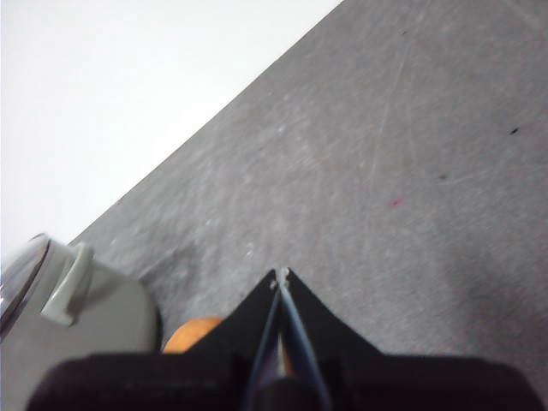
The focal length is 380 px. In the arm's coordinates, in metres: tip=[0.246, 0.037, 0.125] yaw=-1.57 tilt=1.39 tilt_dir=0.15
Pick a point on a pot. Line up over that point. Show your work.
Pot: at (76, 324)
Spot straight below the gripper: below the picture
Gap right in the picture ≈ -0.227 m
Gap up in the picture ≈ 0.104 m
Picture right, in the arm's axes = (cos(yaw), sin(yaw)) = (cos(-1.57), sin(-1.57)) = (0.001, -1.000)
Picture up, in the arm's axes = (-sin(yaw), cos(yaw)) = (1.000, 0.001)
Move = gap right × picture right + gap up × picture up = -0.227 × (0.001, -1.000) + 0.104 × (1.000, 0.001) = (0.104, 0.227) m
New position = tip + move = (0.246, 0.037) + (0.104, 0.227) = (0.350, 0.264) m
Distance to move = √(0.104² + 0.227²) = 0.250 m
Lined up before moving (within 0.02 m)? 0.250 ≥ 0.02, so no
